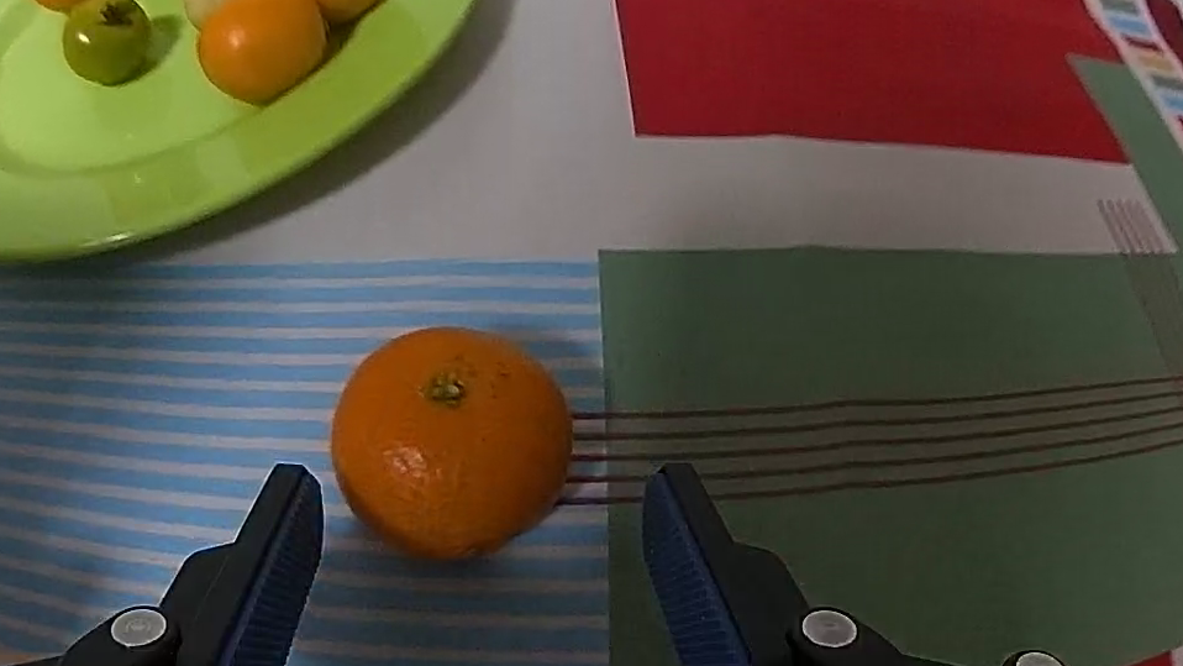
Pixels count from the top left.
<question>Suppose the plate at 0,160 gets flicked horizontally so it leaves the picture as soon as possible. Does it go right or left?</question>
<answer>left</answer>
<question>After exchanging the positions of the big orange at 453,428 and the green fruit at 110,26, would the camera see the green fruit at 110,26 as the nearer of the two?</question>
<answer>yes</answer>
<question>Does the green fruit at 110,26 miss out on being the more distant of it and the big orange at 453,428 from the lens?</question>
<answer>no</answer>
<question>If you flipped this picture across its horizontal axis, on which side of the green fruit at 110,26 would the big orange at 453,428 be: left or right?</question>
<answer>right</answer>
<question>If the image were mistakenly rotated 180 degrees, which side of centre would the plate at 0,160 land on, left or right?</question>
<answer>right</answer>
